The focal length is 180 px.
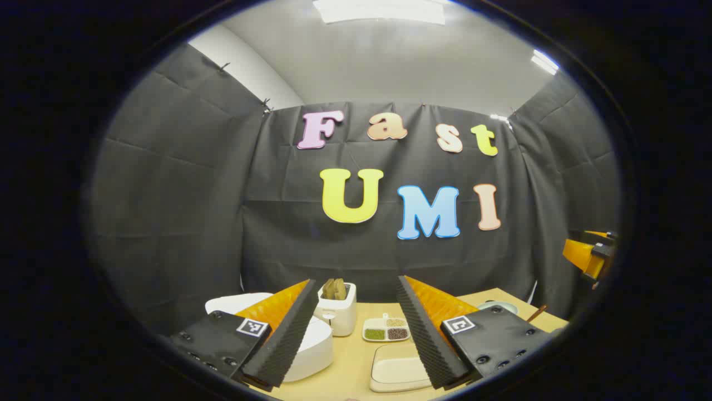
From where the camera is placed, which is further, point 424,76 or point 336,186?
point 424,76

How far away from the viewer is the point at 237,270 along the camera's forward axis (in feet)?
2.832

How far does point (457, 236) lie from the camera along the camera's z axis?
2.640ft

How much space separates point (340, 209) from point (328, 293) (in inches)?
20.02

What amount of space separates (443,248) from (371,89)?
8.681 feet

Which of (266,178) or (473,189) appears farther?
(266,178)

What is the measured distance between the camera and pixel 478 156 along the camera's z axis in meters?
0.890

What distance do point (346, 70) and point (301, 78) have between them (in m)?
0.754

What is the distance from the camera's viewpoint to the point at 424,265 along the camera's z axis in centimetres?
80.9

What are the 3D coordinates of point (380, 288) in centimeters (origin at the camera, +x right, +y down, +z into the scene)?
(12.2, 50.9, 83.2)

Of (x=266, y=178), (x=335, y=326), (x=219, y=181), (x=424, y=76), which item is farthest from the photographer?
(x=424, y=76)

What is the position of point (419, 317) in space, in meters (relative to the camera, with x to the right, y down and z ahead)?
(0.038, 0.078, 0.081)

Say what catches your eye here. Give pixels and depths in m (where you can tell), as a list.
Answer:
- white rice cooker (314, 348)
- white box (336, 312): 0.455 m
- cream tray (400, 373)

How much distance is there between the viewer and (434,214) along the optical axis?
0.864m

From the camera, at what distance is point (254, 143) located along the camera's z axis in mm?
1096

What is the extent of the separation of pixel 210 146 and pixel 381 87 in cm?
244.5

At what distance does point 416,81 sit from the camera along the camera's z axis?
1.824m

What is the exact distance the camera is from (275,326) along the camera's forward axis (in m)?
0.068
